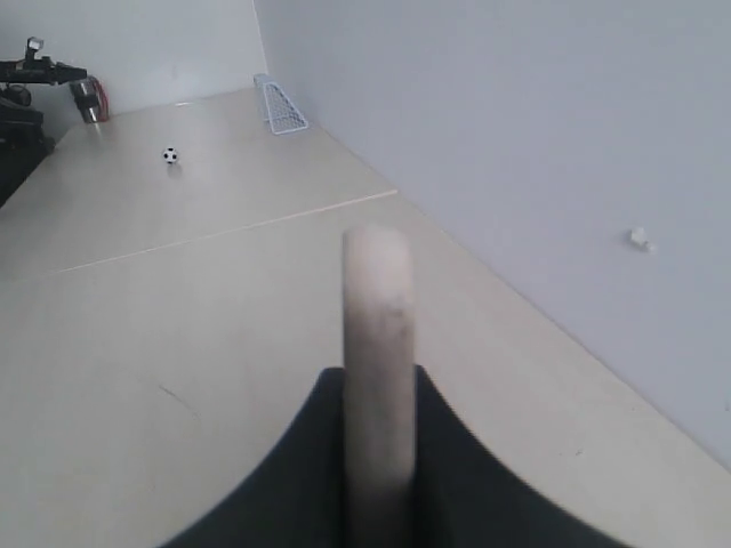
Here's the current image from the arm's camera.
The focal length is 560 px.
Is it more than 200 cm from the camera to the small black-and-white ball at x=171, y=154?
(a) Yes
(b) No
(b) No
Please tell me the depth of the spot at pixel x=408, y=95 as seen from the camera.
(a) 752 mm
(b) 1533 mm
(a) 752 mm
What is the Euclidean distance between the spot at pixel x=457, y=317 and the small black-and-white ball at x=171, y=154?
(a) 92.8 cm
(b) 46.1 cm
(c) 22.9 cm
(a) 92.8 cm
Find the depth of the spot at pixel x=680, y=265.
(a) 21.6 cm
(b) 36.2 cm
(b) 36.2 cm
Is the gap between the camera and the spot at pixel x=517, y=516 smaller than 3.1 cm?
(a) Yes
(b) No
(b) No
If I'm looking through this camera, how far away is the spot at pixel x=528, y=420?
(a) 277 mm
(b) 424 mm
(b) 424 mm
